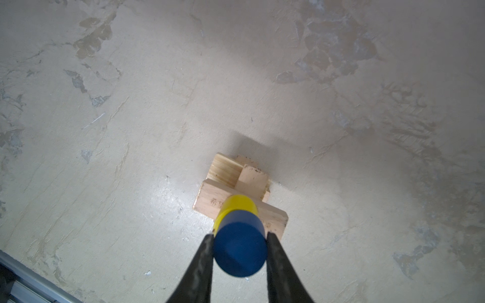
* **the blue disc seen at (240, 241) from fingertips, gripper axes:** Right 1mm, up 5mm, back 1mm
